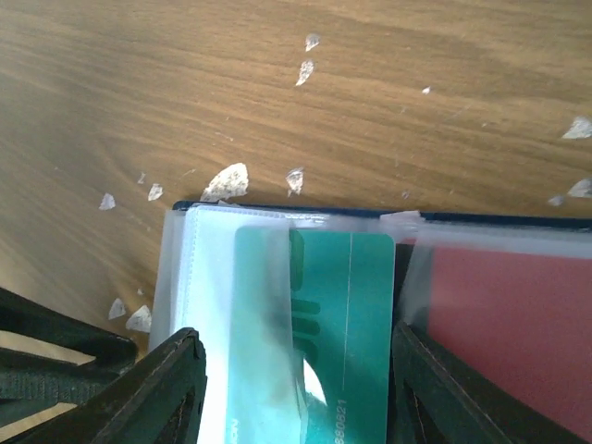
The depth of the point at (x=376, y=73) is 4.6 inches.
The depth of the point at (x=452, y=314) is 3.7 inches.
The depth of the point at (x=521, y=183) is 3.8 inches.
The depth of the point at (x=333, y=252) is 4.1 inches.
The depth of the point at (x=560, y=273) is 3.4 inches.
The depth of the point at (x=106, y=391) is 2.5 inches.
